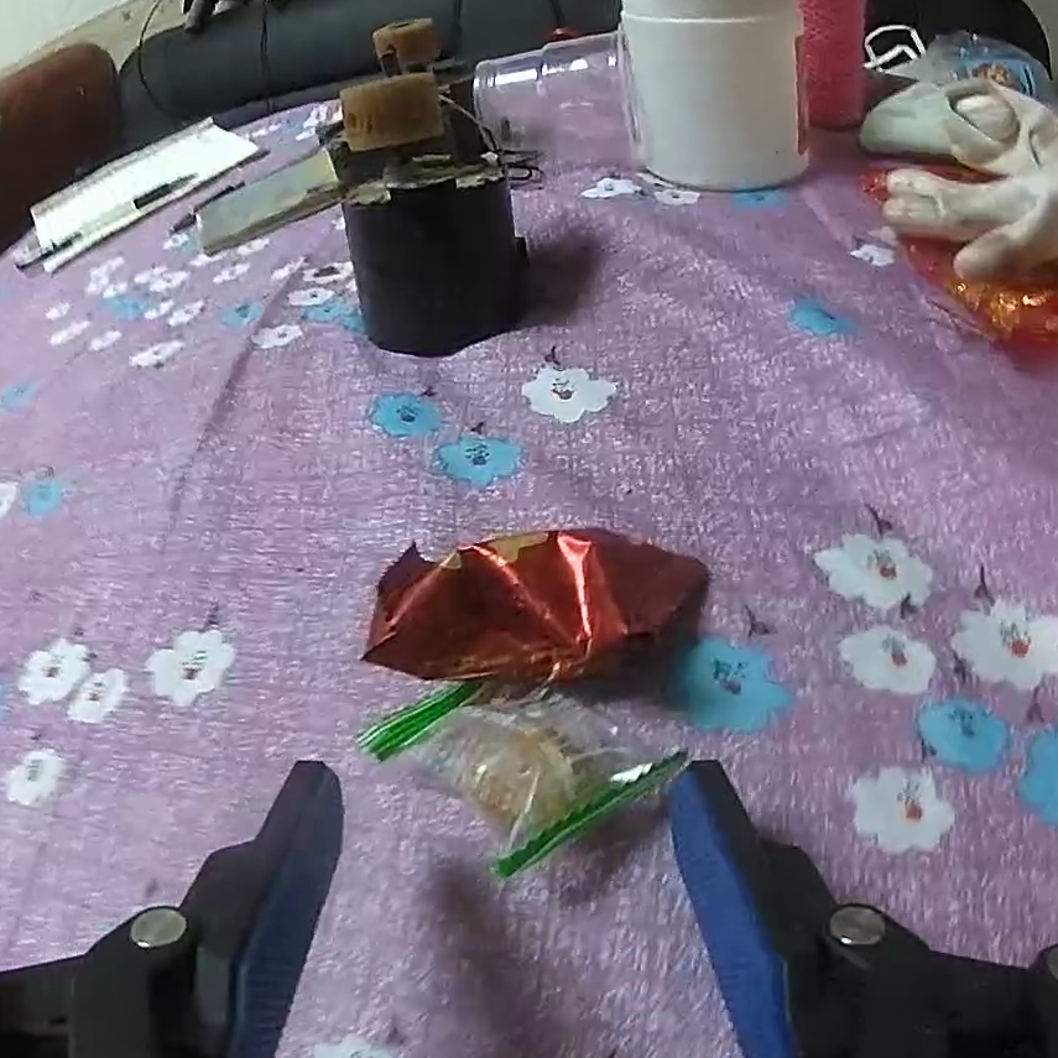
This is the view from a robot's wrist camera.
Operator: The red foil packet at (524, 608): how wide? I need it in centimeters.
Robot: Just about 3 cm.
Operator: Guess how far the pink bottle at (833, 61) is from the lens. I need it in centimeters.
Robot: Roughly 31 cm from the viewpoint.
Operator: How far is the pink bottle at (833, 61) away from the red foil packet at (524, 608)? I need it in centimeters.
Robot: That's roughly 37 cm.
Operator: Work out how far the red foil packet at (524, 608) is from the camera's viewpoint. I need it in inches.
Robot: It's about 6 in away.
